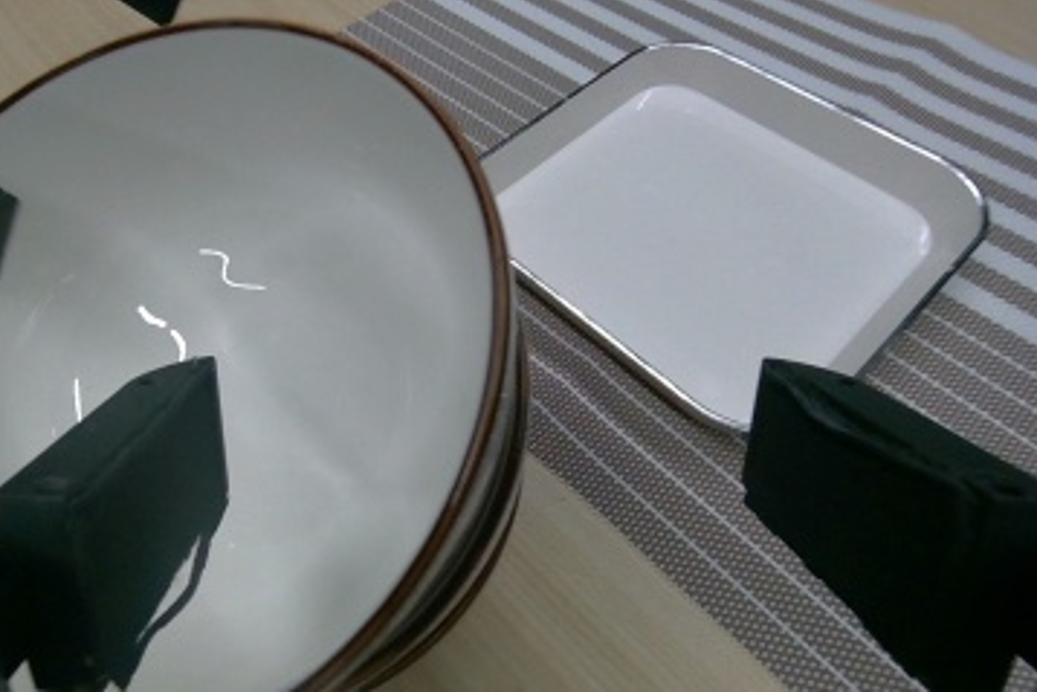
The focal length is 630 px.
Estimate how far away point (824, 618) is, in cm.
17.5
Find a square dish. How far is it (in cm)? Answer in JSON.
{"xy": [740, 233], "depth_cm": 24.5}
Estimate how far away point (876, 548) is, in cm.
7.0
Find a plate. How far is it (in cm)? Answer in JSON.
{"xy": [259, 224], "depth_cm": 14.6}
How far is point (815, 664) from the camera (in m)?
0.17
